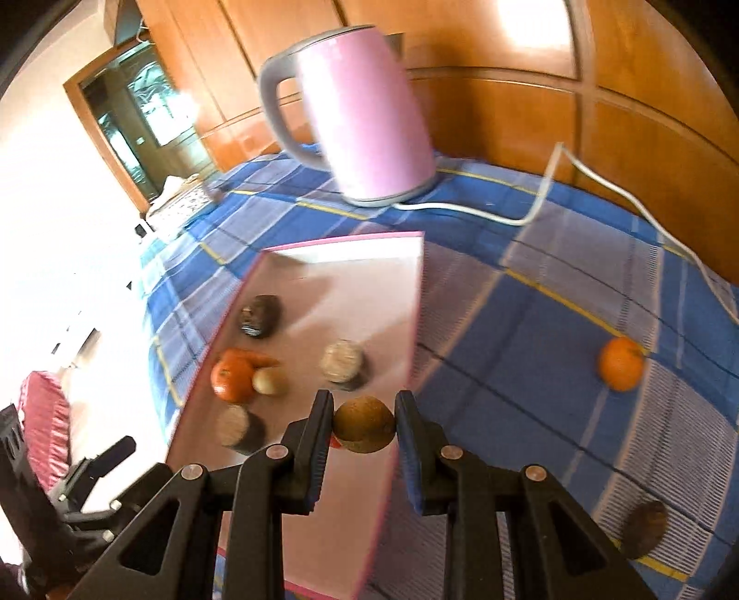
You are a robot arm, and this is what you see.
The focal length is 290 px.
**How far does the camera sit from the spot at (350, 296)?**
26.2 cm from the camera.

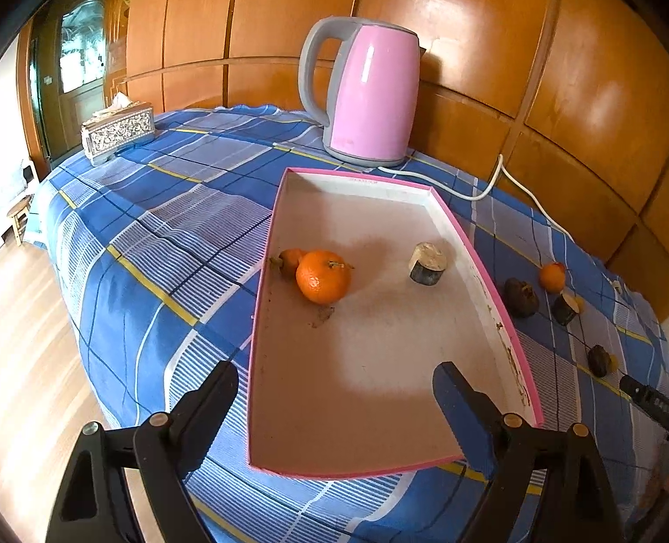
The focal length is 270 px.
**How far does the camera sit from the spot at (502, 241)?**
32.3 cm from the camera.

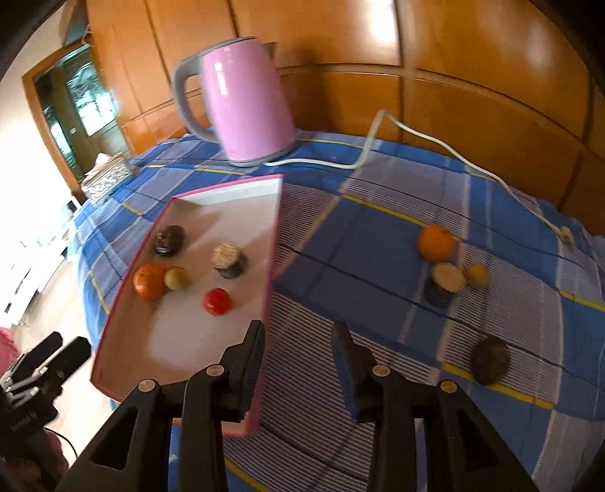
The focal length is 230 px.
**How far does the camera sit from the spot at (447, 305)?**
18.2 cm from the camera.

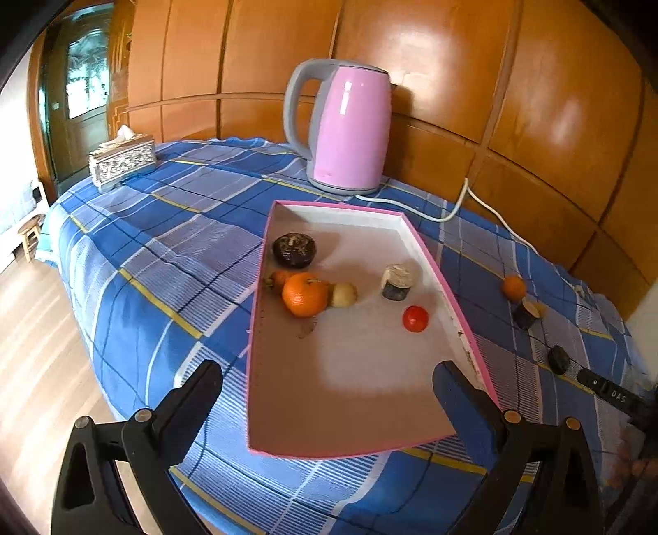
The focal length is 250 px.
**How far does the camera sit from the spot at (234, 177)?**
43.7 cm from the camera.

